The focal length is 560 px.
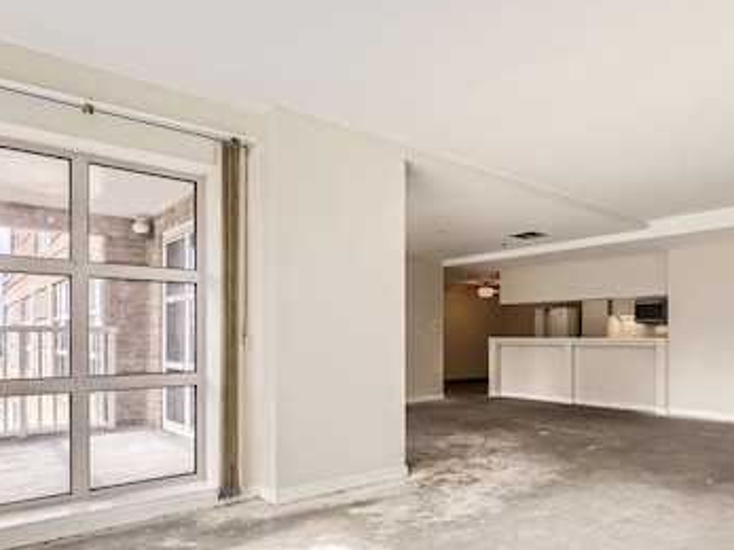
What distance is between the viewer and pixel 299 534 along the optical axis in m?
3.18

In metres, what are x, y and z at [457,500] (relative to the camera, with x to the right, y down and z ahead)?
(0.65, 1.59, 3.74)

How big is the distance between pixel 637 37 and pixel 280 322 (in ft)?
8.86

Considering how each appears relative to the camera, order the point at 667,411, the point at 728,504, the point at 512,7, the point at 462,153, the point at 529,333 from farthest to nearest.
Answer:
the point at 529,333, the point at 667,411, the point at 462,153, the point at 728,504, the point at 512,7

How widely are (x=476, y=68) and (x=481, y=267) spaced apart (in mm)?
7426

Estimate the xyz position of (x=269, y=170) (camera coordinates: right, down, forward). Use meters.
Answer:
(-0.63, -0.70, 4.05)

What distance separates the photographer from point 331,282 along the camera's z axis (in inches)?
162

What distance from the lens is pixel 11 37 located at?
339 cm

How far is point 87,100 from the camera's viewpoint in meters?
3.57

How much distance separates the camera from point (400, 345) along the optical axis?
4.39 meters

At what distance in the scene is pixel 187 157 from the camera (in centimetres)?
397

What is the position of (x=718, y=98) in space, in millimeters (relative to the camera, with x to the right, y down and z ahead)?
(2316, -1154, 3539)

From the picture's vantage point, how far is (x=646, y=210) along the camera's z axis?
21.5 ft

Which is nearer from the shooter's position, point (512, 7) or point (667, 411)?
point (512, 7)

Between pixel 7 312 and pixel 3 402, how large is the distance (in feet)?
5.24

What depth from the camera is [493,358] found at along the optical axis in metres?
10.4

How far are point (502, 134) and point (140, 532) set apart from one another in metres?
3.68

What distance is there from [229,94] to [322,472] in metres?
2.65

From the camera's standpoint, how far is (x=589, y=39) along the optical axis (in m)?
2.96

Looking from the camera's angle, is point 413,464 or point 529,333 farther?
point 529,333

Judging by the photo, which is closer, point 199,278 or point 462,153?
point 199,278

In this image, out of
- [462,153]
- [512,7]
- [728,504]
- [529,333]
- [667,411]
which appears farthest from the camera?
[529,333]

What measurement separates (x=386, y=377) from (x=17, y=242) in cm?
252
